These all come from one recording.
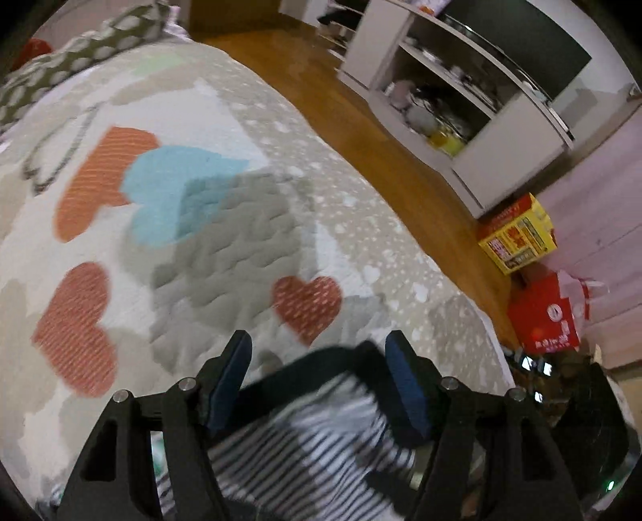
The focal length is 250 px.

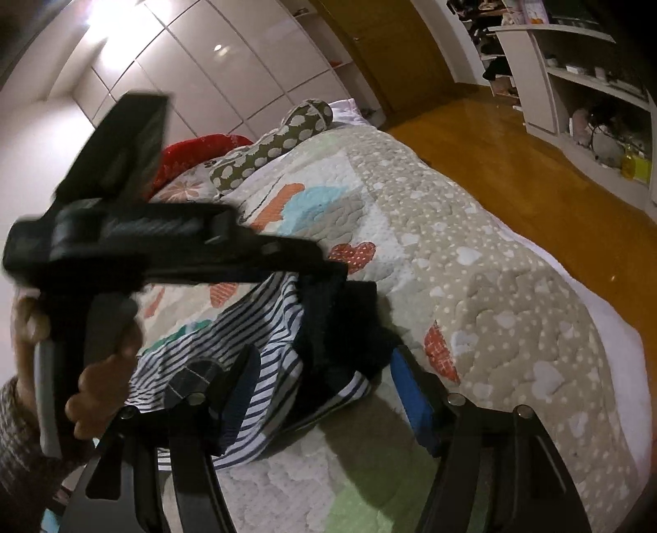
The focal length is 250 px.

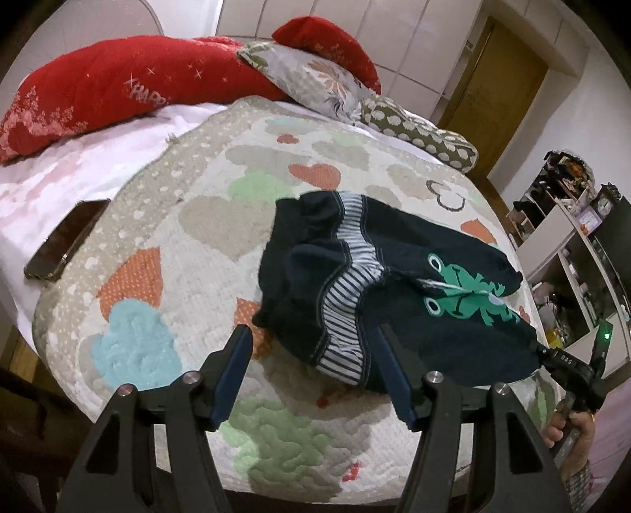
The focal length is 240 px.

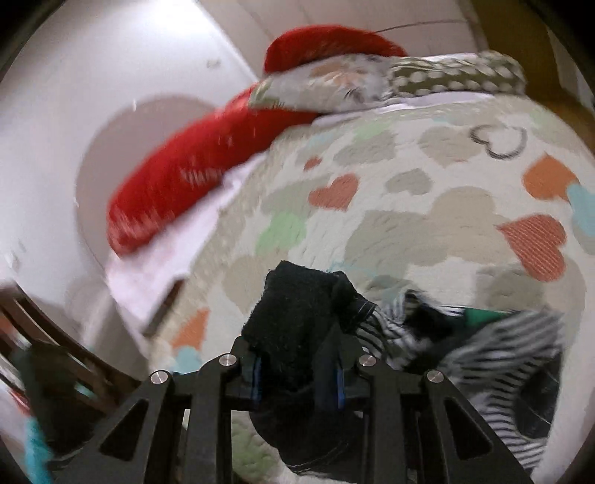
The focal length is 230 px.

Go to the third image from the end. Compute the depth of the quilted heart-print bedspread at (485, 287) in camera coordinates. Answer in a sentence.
Measured from the camera, the quilted heart-print bedspread at (485, 287) is 125 millimeters away.
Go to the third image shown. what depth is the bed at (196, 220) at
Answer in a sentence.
From where the picture was taken, the bed at (196, 220) is about 265 millimeters away.
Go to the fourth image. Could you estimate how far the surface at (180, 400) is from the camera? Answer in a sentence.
The surface at (180, 400) has a depth from the camera of 62 millimeters.
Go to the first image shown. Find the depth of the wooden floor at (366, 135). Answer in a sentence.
Judging by eye, the wooden floor at (366, 135) is 1030 millimeters from the camera.
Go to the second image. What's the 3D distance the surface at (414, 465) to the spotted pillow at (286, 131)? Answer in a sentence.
distance from the surface at (414, 465) to the spotted pillow at (286, 131) is roughly 716 millimeters
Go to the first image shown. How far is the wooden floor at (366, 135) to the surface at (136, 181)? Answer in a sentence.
The 3D distance between the wooden floor at (366, 135) and the surface at (136, 181) comes to 1119 millimeters.
